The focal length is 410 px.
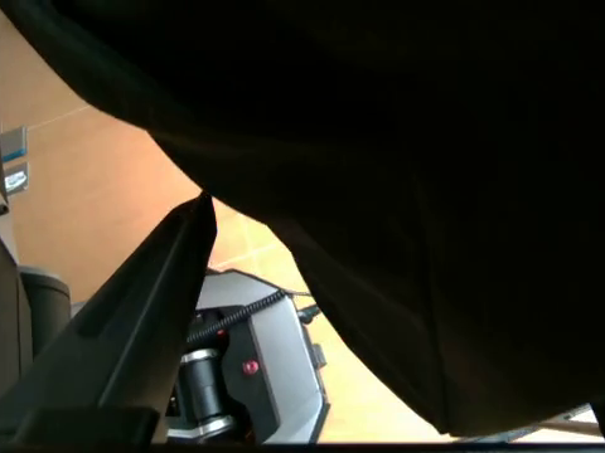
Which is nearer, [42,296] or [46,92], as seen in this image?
[42,296]

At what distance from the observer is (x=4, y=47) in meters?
1.750

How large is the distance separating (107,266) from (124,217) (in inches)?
6.49

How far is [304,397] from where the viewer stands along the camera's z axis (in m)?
0.785

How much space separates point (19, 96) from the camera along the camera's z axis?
5.325 feet

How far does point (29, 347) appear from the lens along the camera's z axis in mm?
367

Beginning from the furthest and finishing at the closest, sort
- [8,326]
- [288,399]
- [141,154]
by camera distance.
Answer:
[141,154]
[288,399]
[8,326]

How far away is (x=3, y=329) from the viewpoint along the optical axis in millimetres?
338

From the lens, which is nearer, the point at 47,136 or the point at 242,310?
the point at 242,310

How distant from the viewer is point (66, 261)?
4.268 ft

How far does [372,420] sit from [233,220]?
682mm

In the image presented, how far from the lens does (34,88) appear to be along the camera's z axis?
1624mm

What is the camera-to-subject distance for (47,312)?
1.377ft

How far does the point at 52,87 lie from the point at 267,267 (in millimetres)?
1152

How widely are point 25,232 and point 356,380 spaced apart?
1.145 metres

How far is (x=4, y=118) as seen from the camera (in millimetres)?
1583

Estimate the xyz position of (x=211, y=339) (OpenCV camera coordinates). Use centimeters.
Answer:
(-19.6, 24.5, 90.0)

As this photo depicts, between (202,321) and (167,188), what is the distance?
1.938 feet

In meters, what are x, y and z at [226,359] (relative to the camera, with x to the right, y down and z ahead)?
(-0.156, 0.275, 0.853)

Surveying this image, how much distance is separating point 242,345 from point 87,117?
1.126 m

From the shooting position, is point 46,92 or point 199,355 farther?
point 46,92

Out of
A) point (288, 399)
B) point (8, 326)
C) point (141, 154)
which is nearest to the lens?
point (8, 326)

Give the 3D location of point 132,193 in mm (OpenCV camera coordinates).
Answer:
(-546, -109, 1359)
